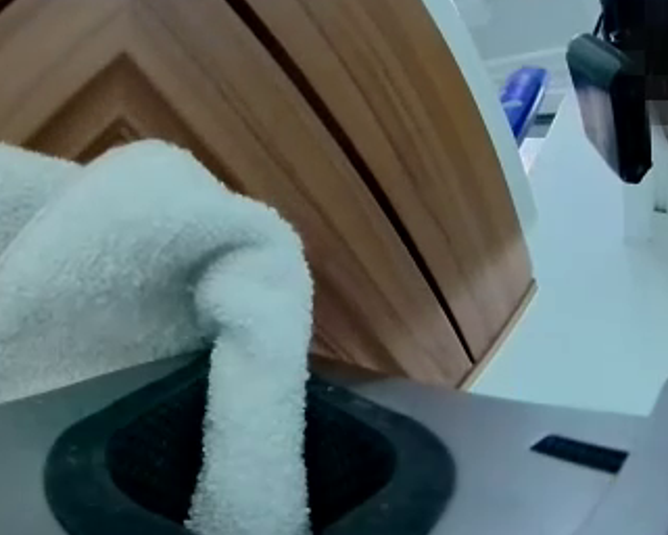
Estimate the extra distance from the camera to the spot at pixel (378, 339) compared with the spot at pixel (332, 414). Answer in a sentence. That's about 0.098 meters.
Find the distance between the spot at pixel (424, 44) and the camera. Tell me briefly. Approximately 0.129 meters.
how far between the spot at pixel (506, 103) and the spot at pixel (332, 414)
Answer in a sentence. It comes to 0.332 meters.
